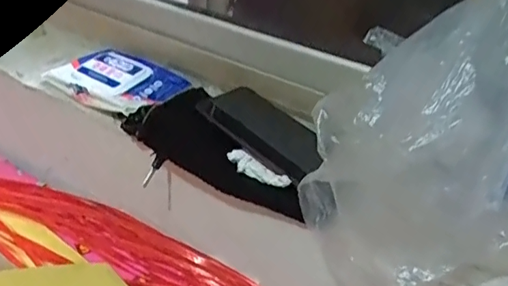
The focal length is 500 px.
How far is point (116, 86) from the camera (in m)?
0.586
